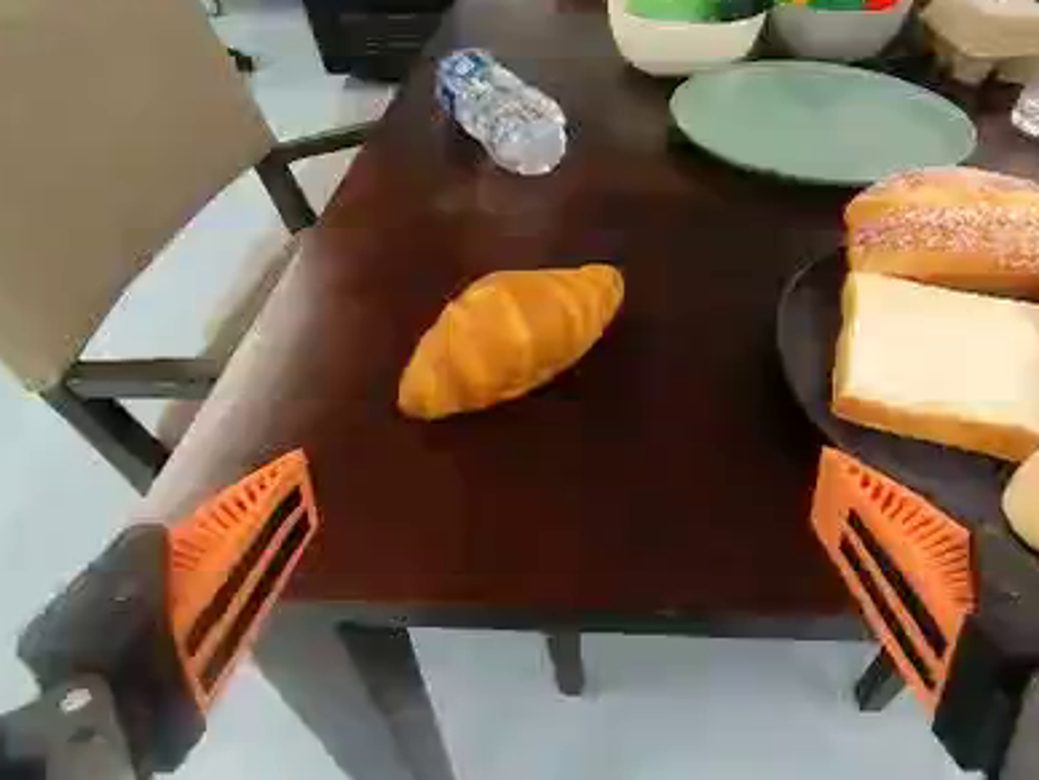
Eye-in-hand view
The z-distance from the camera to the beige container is 63 cm.
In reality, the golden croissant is 6 cm wide.
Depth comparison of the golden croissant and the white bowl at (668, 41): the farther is the white bowl.
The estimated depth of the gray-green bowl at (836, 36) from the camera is 65 cm.
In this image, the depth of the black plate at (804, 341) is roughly 35 cm.
